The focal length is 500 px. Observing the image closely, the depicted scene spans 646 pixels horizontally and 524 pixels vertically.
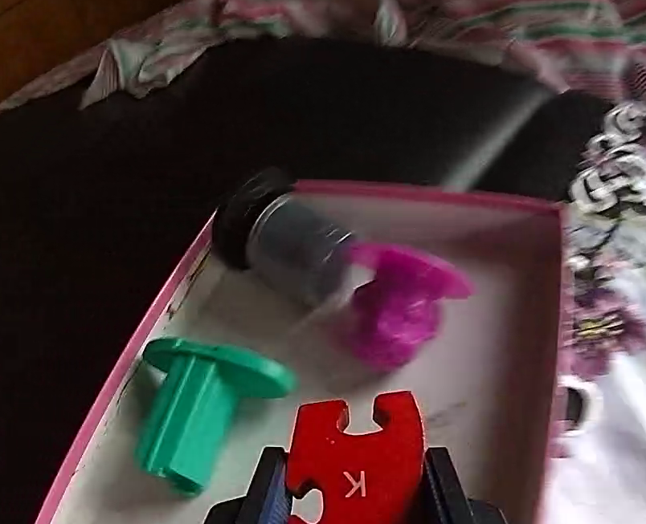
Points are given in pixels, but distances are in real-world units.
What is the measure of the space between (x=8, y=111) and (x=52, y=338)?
0.667 metres

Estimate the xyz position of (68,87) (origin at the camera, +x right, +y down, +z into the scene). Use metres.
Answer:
(-0.401, -0.287, 0.676)

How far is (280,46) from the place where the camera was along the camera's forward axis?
53.6cm

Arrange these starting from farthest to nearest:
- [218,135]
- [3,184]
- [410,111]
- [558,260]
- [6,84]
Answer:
[6,84]
[3,184]
[218,135]
[410,111]
[558,260]

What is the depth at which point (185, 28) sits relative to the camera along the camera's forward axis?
1.988 feet

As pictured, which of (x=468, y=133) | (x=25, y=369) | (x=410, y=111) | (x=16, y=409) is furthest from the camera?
(x=410, y=111)

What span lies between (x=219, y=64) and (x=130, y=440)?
45.6 cm

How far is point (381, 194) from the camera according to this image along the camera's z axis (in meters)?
0.257

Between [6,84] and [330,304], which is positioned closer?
[330,304]

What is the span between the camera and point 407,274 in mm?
196

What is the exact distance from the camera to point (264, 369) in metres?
0.192

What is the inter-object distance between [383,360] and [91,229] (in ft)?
0.911

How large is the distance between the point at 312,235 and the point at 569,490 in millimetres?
155

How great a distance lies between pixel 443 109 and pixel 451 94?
0.028 m

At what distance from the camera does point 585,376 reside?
190 millimetres

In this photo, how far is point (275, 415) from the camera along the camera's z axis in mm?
209

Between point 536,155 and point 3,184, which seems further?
point 3,184

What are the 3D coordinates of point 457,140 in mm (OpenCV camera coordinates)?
(95, -89, 338)

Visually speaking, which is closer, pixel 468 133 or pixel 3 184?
pixel 468 133

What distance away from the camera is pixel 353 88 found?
1.378ft

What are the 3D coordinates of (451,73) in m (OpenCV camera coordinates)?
(0.111, -0.172, 0.411)

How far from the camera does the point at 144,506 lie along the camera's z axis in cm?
19.0

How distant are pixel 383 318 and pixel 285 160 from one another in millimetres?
203
